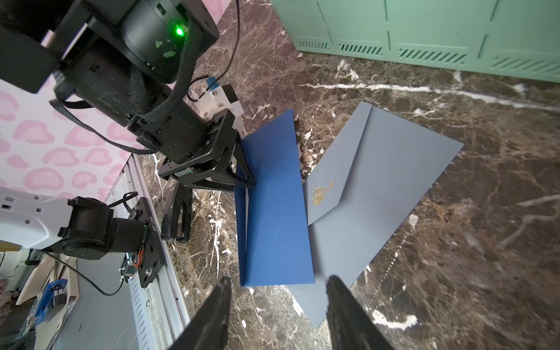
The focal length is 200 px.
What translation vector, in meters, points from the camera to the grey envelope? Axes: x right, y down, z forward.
(0.116, -0.017, 0.210)
